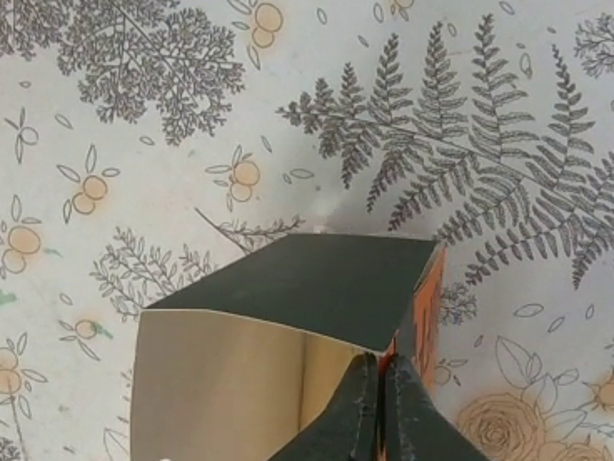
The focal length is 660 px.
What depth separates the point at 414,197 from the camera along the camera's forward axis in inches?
10.40

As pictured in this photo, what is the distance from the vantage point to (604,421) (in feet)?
0.873

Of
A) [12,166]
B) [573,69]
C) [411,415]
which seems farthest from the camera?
[12,166]

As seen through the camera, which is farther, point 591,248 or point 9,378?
point 9,378

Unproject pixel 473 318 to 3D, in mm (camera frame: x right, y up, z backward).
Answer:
(70, -37, -267)

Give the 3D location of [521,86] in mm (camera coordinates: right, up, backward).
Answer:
(85, 57, -256)

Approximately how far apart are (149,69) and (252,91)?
0.041m

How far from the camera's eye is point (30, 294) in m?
0.282

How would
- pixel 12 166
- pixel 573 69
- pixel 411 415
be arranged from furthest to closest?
pixel 12 166 > pixel 573 69 > pixel 411 415

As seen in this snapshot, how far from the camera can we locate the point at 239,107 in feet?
0.876

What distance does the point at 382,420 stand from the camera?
10.9 centimetres

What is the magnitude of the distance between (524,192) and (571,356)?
0.240 ft

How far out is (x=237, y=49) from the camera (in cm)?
26.5

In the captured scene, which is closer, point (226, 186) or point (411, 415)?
point (411, 415)

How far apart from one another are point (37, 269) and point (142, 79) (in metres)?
0.089

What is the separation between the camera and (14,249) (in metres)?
0.280

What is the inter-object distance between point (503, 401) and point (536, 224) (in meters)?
0.077

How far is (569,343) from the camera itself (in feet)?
0.867

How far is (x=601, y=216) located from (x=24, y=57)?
0.237 meters

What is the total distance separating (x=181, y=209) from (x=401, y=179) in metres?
0.090

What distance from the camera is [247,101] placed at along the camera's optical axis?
0.266 meters

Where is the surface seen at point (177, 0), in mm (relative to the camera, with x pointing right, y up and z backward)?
(-48, 87, -265)
